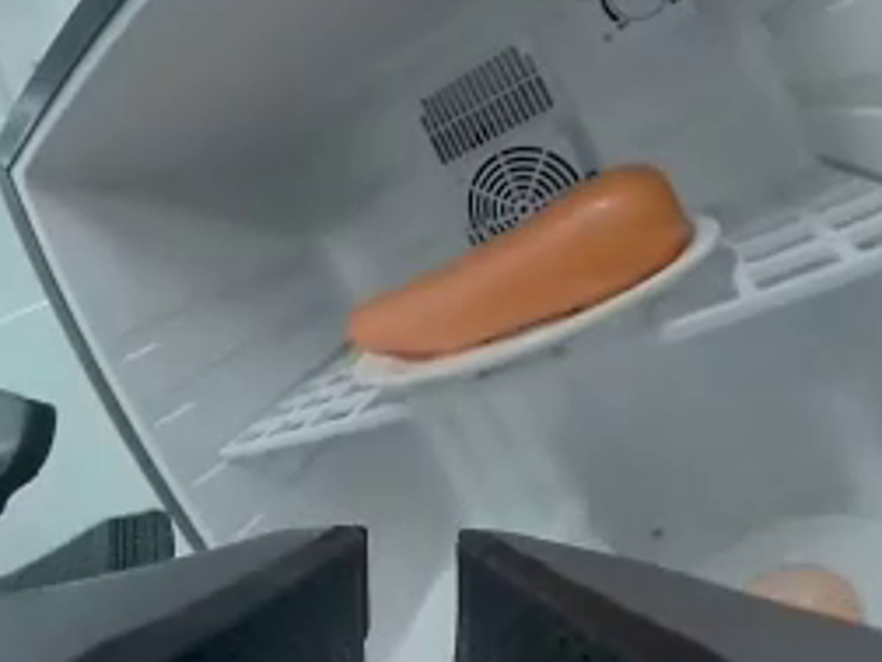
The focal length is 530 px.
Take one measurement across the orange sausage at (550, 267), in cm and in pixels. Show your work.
True size ~ 13.7 cm
Endpoints: (384, 360), (678, 196)
Size in the image = sqrt((678 - 384)**2 + (360 - 196)**2) = 337 px
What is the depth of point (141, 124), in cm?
26.1
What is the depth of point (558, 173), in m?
0.330
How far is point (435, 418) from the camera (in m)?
0.442
